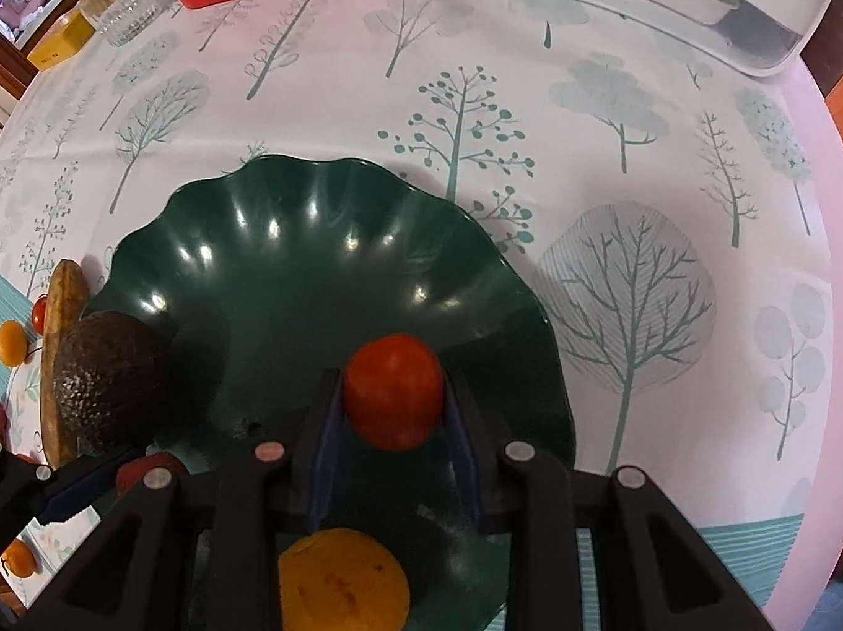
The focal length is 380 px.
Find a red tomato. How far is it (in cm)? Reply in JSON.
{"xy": [392, 378], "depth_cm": 10.6}
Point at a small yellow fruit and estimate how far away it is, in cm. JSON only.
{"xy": [344, 588], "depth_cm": 8.6}
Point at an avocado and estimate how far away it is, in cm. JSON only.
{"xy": [113, 364], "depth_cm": 11.6}
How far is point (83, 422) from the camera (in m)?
0.11
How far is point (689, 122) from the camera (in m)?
0.16
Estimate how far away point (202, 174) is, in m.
0.20
